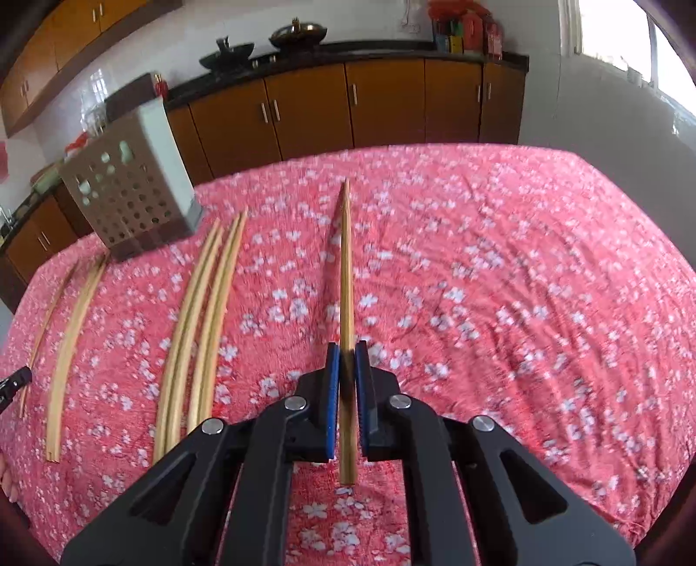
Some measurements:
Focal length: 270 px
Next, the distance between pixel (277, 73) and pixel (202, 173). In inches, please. approximately 24.7 inches
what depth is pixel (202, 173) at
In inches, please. approximately 45.5 inches
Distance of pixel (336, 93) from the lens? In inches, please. approximately 40.9 inches
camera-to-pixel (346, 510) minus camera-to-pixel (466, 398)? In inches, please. approximately -1.1 inches
